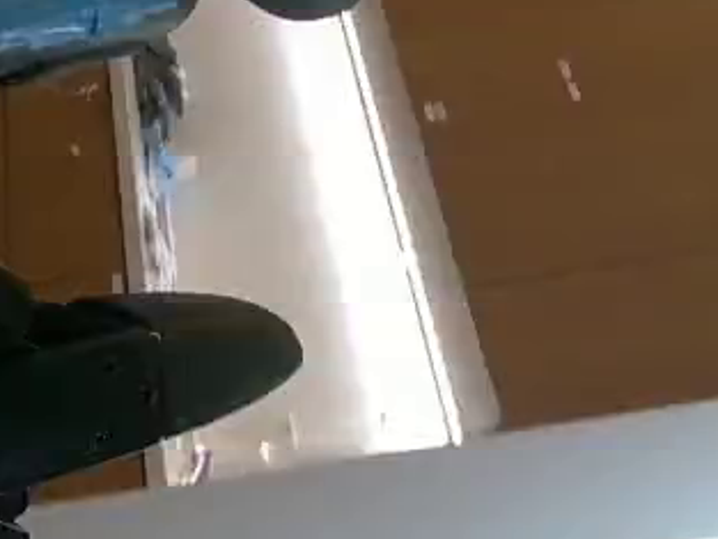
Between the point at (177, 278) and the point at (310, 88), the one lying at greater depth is the point at (310, 88).
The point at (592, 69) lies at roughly two hundred forty centimetres from the camera.
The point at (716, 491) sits one hundred four centimetres from the camera.
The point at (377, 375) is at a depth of two hundred twenty centimetres.
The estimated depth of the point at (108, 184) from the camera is one hundred ninety-eight centimetres.
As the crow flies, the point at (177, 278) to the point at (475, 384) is seventy-eight centimetres.
